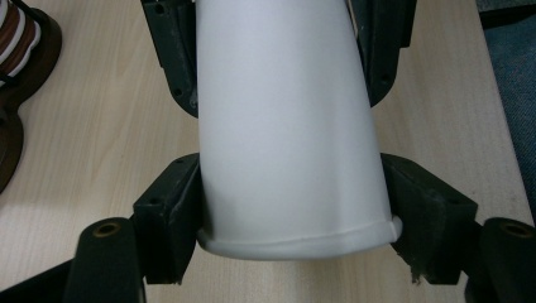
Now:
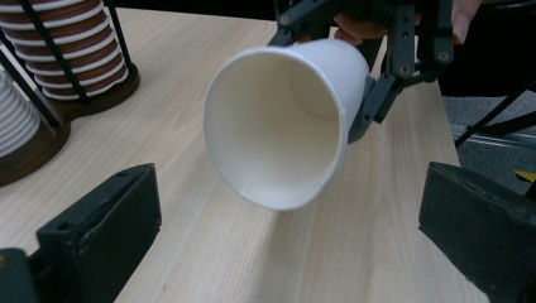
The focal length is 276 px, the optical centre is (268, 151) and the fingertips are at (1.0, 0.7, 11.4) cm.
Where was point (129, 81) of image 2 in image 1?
[46, 37]
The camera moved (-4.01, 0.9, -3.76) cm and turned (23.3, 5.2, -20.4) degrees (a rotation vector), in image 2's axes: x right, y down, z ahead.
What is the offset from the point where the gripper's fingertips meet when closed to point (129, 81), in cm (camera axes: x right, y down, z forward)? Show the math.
Same point in image 1: (46, 37)
Lens distortion: small
With the camera's turn undone = (46, 37) rotated by (-23.3, -5.2, 20.4) degrees = (68, 81)
Disparity in x = 68 - 129 = -61 px
Pixels from centre = 68 - 268 = -200 px
Depth = (focal length · move right - pixels from centre · move ahead) / disparity = (276 · (-4.01) - (-200) · (-3.76)) / (-61) = (-1106.76 - 752) / (-61) = -1858.76 / (-61) = 30.5 cm
Right of the camera ≈ -15.5 cm
Down from the camera ≈ -7.9 cm
From the fingertips = (right, down, depth) - fingertips = (-15.5, -7.9, 30.5) - (1.0, 0.7, 11.4) = (-16.5, -8.6, 19.1) cm
Would the fingertips close on that exact spot? no
